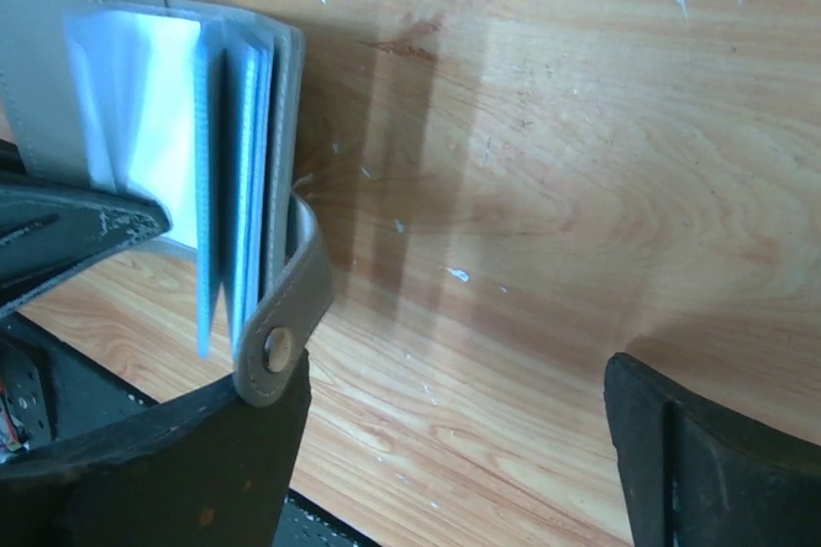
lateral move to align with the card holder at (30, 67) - left 14.6 centimeters
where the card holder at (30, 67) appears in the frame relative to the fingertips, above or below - above
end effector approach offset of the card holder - 9.1 centimeters
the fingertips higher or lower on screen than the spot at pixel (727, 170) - lower
